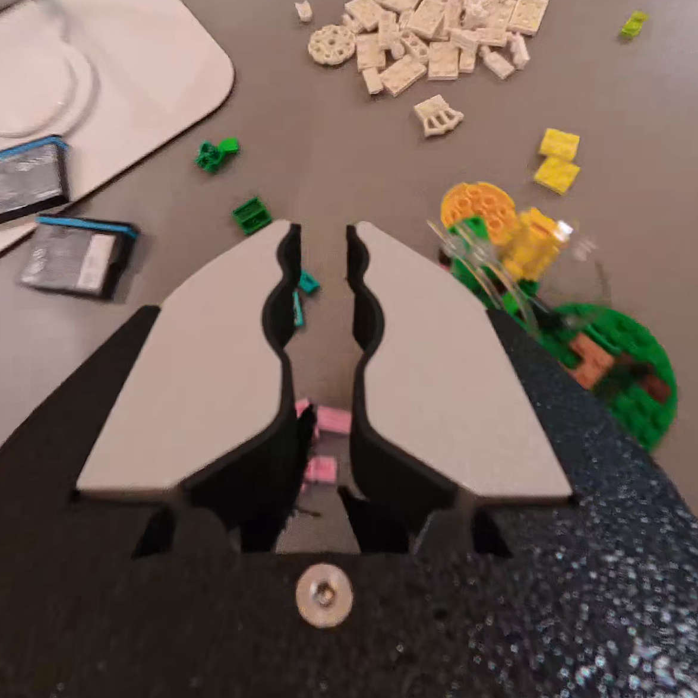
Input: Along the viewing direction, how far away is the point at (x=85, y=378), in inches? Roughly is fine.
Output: around 3 in
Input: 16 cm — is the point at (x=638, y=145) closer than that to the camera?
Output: no
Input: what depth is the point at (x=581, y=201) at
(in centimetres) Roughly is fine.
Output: around 23 cm
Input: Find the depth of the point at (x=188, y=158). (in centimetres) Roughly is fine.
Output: around 25 cm
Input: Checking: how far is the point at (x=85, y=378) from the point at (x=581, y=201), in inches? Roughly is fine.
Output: around 9 in
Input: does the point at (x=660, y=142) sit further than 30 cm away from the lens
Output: no
